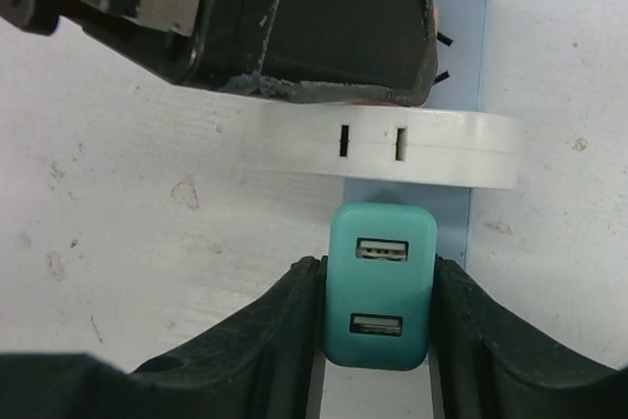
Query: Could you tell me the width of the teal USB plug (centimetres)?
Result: 2.6cm
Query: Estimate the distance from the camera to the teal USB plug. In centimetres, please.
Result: 12.5cm
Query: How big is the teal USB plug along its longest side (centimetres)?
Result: 4.0cm
